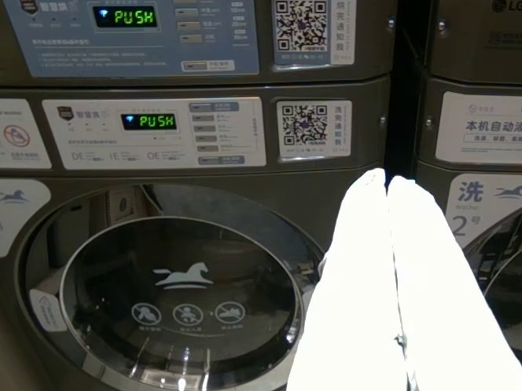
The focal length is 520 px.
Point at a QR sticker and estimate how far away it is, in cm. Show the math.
Location: (302, 13)
Edge pixels: (276, 25), (328, 25)
Size in the image = 328 − 276 = 52 px
Physical size ≈ 6.2 cm
Depth = focal length × physical size ÷ size in the image = 520 × 6.2 ÷ 52 = 62.0 cm
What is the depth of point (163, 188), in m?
0.756
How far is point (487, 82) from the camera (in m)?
0.674
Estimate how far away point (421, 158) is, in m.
0.767
